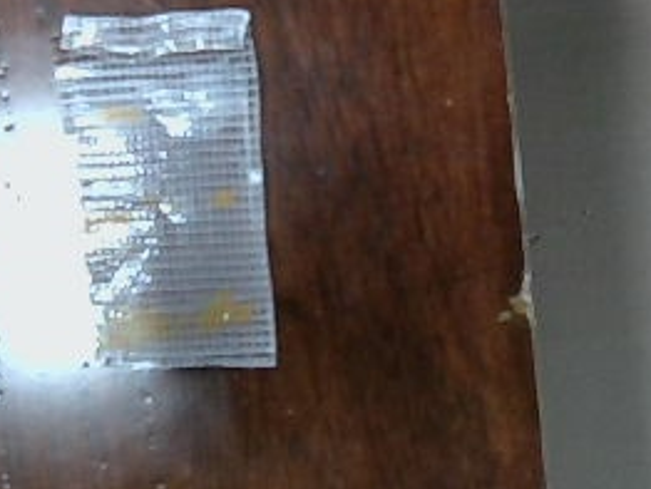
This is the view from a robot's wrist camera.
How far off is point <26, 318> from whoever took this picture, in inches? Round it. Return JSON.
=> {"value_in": 8}
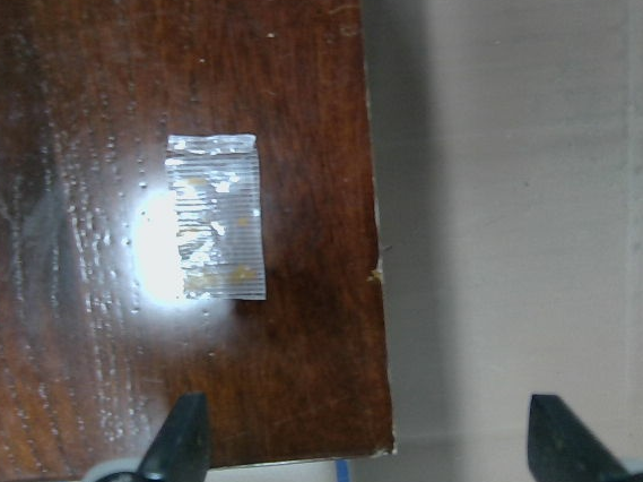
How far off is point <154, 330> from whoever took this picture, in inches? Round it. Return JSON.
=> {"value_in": 8}
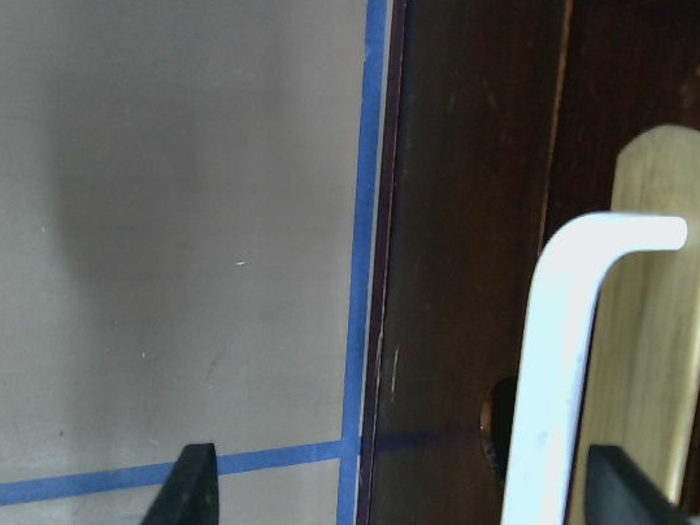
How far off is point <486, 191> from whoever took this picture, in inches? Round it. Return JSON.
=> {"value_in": 9}
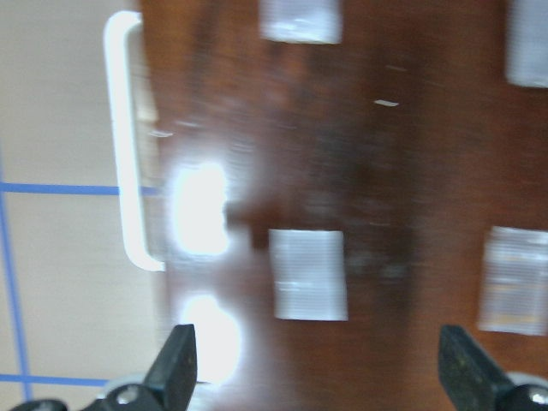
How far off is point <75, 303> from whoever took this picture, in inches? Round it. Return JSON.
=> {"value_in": 18}
